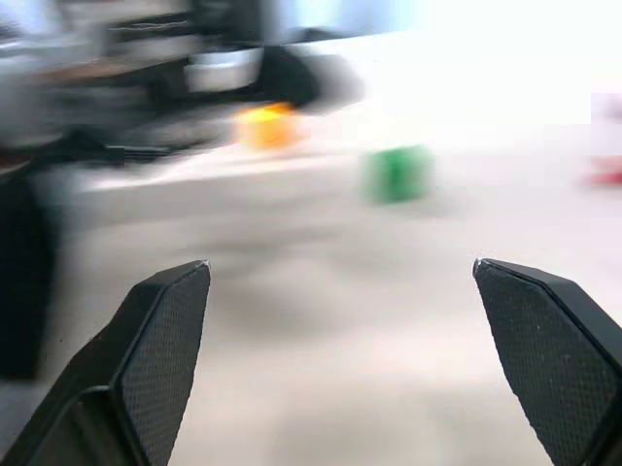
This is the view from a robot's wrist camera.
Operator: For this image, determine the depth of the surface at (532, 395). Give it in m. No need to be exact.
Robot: 0.08
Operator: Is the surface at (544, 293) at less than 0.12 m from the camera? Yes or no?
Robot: Yes.
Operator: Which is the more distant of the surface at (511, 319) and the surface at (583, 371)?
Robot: surface at (511, 319)
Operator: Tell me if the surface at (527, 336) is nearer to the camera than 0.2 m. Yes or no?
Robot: Yes.
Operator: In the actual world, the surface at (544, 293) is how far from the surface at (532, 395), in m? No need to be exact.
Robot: 0.02
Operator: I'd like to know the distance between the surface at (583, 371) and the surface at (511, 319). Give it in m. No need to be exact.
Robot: 0.02
